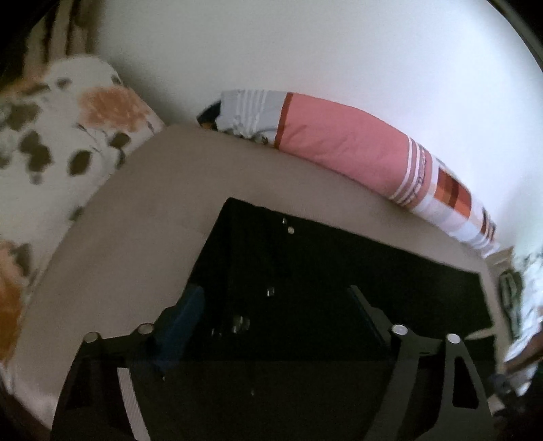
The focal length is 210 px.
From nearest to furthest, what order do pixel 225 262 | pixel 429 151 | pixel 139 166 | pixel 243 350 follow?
pixel 243 350 → pixel 225 262 → pixel 139 166 → pixel 429 151

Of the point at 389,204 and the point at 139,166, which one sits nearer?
the point at 139,166

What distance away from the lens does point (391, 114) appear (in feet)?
1.208

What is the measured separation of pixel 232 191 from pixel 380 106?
0.378 m

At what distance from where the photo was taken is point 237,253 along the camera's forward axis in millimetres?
239

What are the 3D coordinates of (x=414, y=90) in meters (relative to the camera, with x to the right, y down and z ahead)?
(0.321, -0.314, 0.306)

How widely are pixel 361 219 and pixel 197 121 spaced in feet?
1.538

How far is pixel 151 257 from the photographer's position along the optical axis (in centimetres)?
22.5

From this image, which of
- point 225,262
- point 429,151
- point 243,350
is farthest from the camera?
point 429,151

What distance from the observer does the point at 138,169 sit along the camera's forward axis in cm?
30.0

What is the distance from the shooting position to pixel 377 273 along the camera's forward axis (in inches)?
11.61

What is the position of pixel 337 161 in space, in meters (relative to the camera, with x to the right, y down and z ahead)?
(0.140, -0.145, 0.415)

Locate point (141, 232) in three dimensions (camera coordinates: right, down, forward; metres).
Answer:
(-0.174, 0.003, 0.239)

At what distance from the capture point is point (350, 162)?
1.334 feet

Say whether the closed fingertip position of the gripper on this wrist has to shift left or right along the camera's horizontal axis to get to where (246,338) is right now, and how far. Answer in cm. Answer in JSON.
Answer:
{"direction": "left", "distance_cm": 2.5}

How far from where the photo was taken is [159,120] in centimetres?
38.6

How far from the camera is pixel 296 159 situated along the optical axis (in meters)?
0.431

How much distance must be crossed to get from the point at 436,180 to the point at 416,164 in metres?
0.070

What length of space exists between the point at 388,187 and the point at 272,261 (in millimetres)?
337

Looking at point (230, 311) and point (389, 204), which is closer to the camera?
point (230, 311)

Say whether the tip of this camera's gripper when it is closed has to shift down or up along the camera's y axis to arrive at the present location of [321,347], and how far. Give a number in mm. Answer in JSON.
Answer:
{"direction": "down", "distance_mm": 90}

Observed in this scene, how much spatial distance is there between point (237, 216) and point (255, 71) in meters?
0.353

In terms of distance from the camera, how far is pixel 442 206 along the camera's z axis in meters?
0.390

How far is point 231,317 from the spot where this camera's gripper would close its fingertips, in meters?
0.094

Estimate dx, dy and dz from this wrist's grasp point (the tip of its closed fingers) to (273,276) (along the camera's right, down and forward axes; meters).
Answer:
(0.002, 0.020, 0.108)

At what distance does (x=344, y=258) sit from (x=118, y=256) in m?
0.312
